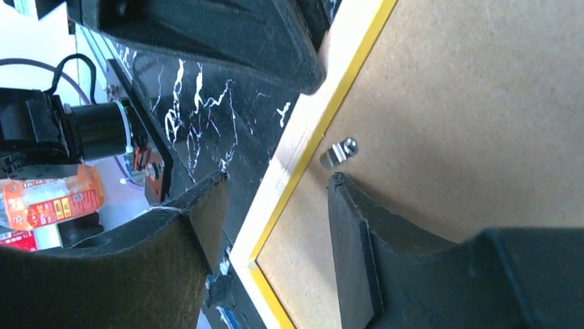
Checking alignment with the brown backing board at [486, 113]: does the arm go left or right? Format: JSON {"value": "right"}
